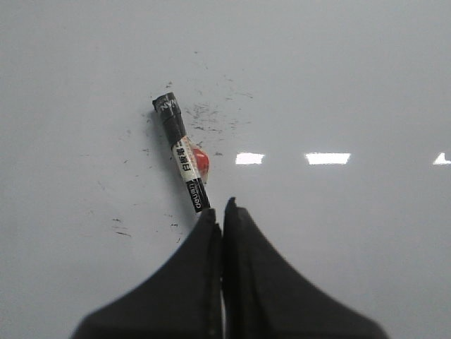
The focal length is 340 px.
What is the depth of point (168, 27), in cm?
34.3
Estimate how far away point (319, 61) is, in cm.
34.5
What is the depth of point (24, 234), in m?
0.320
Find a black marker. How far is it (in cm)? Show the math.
Pixel: (165, 104)
Opposite edges: (173, 156), (192, 149)
Size in pixels = sqrt((192 - 173)^2 + (156 - 149)^2) = 20 px
Real size ≈ 1.8 cm
Distance = focal length * real size / size in pixels = 340 * 1.8 / 20 = 30.6 cm
